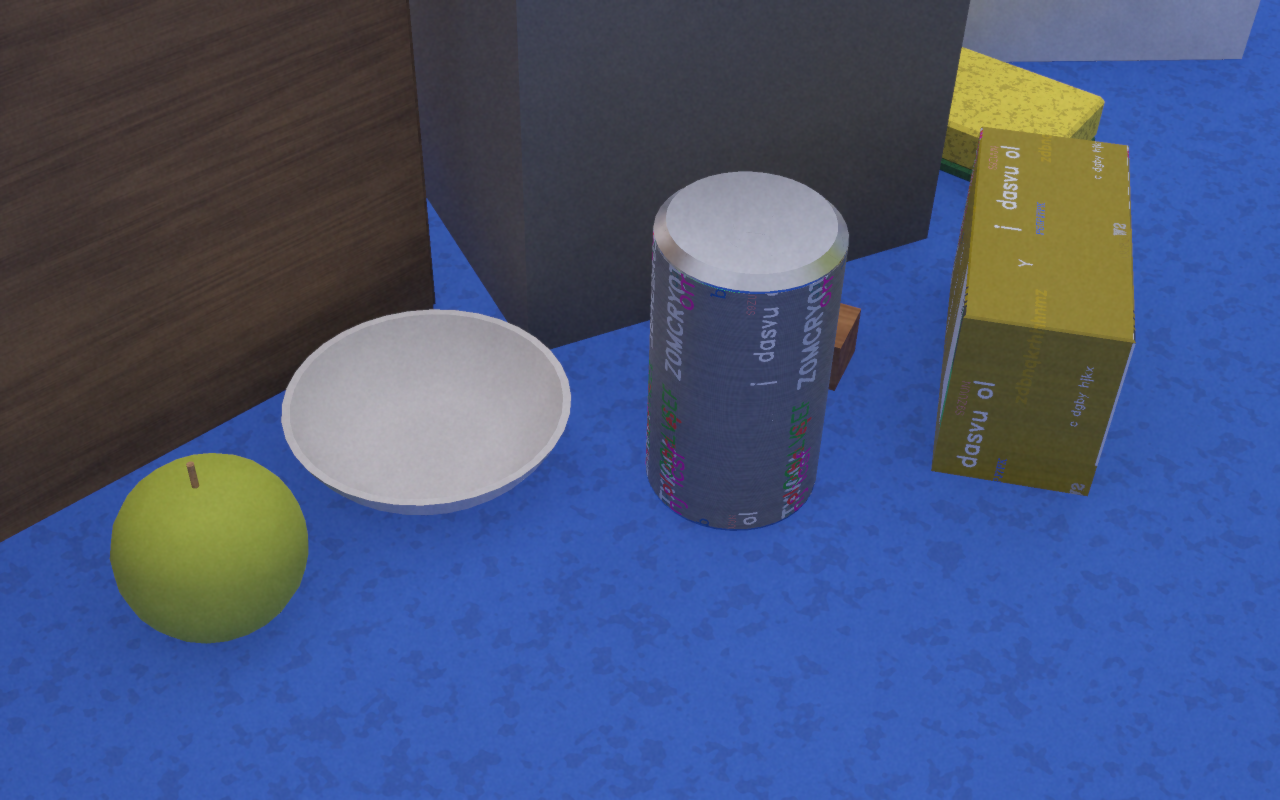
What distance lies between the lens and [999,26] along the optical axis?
823mm

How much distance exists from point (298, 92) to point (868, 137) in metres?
0.243

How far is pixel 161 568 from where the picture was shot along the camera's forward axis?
0.501 meters

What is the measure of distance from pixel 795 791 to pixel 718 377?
0.455ft

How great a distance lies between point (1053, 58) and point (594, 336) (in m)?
0.337

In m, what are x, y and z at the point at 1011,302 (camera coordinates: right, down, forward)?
(0.134, -0.035, 0.560)

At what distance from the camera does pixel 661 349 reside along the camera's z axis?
1.774 ft

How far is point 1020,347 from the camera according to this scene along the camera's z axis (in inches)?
21.98

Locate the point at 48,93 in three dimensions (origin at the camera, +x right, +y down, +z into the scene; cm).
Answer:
(-18.7, -9.7, 49.1)

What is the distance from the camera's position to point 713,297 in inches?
19.92

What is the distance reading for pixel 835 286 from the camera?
51.9cm

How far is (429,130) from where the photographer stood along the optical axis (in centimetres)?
69.7

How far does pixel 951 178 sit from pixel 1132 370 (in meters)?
0.150

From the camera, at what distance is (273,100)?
0.555 metres

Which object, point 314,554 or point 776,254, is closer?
point 776,254

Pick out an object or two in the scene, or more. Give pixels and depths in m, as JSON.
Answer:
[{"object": "bowl", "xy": [426, 410], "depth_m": 0.623}]

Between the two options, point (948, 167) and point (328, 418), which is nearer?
point (328, 418)

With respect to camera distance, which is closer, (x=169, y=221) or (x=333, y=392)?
(x=169, y=221)
